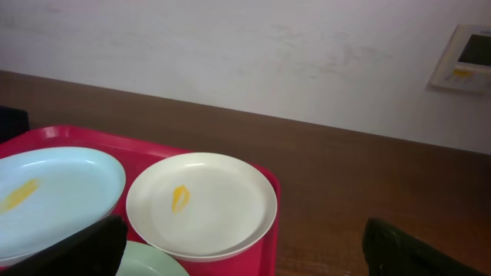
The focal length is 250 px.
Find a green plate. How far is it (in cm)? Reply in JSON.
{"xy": [146, 261], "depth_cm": 24.3}
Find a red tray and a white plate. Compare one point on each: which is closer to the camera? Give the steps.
Red tray: at (135, 152), depth ≈ 41.3 cm
White plate: at (203, 233), depth ≈ 29.1 cm
Compare the depths: 29.1 < 41.3
Closer: white plate
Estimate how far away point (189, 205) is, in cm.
32.5
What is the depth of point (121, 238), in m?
0.09
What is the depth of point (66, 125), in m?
0.43
